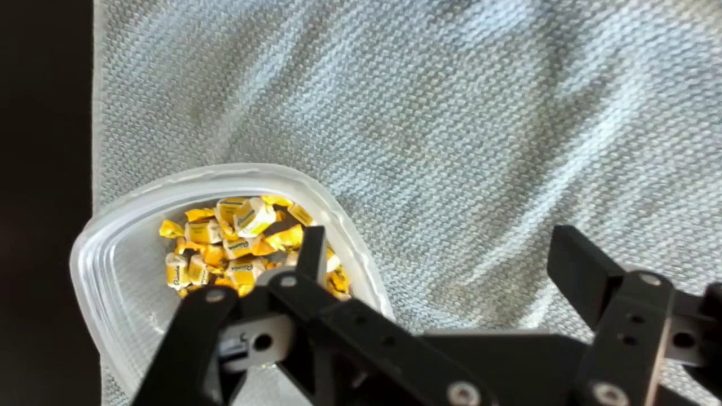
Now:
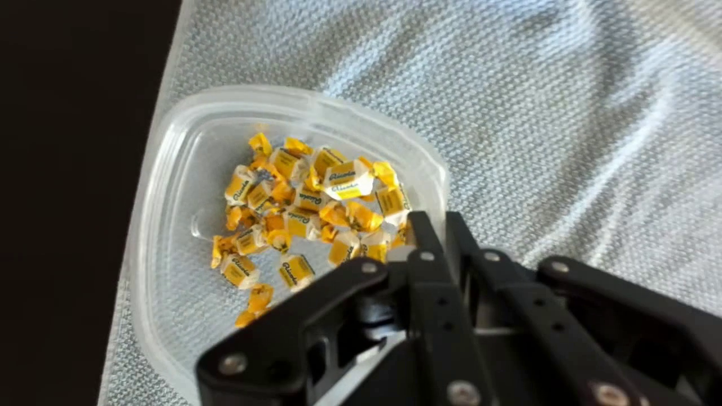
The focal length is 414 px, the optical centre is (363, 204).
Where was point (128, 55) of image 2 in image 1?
[60, 84]
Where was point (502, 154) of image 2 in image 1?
[435, 159]
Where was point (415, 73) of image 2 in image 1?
[325, 76]
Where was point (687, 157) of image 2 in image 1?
[677, 153]
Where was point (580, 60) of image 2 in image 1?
[518, 42]
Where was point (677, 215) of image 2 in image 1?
[667, 224]
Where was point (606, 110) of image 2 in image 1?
[556, 101]
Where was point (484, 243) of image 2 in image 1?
[425, 255]
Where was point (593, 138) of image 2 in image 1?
[543, 136]
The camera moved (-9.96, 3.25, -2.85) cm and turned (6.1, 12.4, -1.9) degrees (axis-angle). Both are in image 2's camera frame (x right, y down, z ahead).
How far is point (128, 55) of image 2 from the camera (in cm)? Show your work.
Same point in image 1: (60, 84)
Lens distortion: small
Corrected for the turn = (60, 84) rotated by (-6.1, -12.4, 1.9) degrees = (-89, 97)
Parallax in x = -89 - 128 = -217 px
Pixels from centre = -89 - 363 = -452 px
Depth = (focal length · move right - pixels from centre · move ahead) / parallax = (414 · (-9.96) - (-452) · (-2.85)) / (-217) = (-4123.44 - 1288.2) / (-217) = -5411.64 / (-217) = 24.9 cm
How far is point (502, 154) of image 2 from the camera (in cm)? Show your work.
Same point in image 1: (435, 159)
Lens distortion: small
Corrected for the turn = (435, 159) rotated by (-6.1, -12.4, 1.9) degrees = (345, 205)
Parallax in x = 345 - 502 = -157 px
Pixels from centre = 345 - 363 = -18 px
Depth = (focal length · move right - pixels from centre · move ahead) / parallax = (414 · (-9.96) - (-18) · (-2.85)) / (-157) = (-4123.44 - 51.3) / (-157) = -4174.74 / (-157) = 26.6 cm
